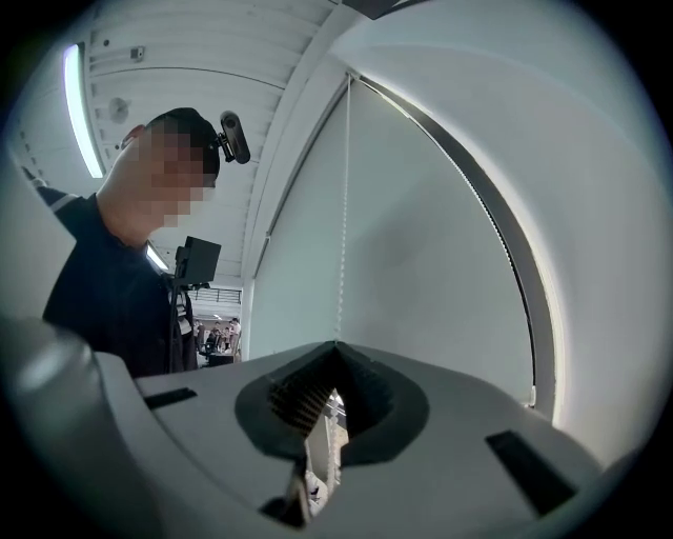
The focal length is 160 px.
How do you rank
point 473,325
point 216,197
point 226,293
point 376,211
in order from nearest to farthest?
point 473,325 → point 376,211 → point 216,197 → point 226,293

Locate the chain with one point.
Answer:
(344, 216)

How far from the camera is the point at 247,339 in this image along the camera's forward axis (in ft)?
9.355

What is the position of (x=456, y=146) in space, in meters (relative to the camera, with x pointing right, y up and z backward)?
(0.243, 0.244, -0.229)

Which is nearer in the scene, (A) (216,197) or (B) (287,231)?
(B) (287,231)

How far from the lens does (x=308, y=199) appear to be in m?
0.928

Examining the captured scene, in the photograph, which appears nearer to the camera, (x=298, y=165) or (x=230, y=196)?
(x=298, y=165)

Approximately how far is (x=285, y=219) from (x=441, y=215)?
1.278m

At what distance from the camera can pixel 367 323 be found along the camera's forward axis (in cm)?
43.4

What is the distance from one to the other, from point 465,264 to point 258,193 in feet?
5.941

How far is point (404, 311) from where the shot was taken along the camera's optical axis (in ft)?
1.125

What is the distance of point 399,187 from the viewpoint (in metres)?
0.381

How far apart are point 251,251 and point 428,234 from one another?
8.838 feet

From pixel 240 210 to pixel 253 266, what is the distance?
1.273 m

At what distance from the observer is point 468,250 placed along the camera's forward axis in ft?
0.785

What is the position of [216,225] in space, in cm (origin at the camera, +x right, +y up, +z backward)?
(-185.8, 64.4, -207.6)

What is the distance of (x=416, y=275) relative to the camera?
327 millimetres

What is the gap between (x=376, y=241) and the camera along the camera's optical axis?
43.6 centimetres
